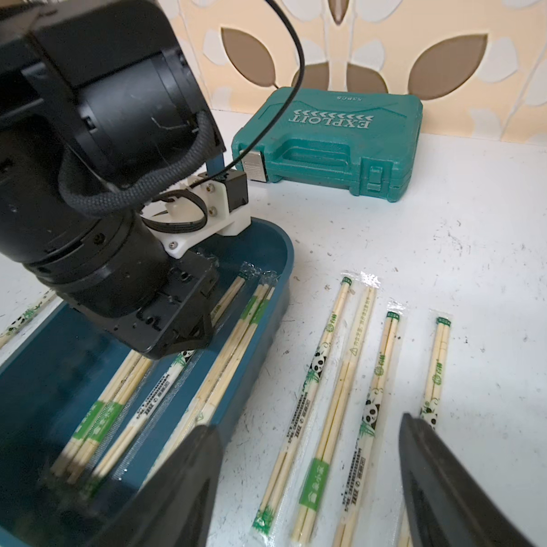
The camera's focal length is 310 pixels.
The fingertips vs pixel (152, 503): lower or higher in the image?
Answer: higher
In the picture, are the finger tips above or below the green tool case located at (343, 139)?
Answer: below
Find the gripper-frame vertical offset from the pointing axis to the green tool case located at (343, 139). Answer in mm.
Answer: 49 mm up
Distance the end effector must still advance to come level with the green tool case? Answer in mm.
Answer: about 371 mm
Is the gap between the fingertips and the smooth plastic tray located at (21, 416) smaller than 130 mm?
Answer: no
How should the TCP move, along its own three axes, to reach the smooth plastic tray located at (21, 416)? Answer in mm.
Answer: 212 mm to the left, 106 mm down, 94 mm forward
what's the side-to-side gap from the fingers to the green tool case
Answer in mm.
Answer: 50 mm to the right
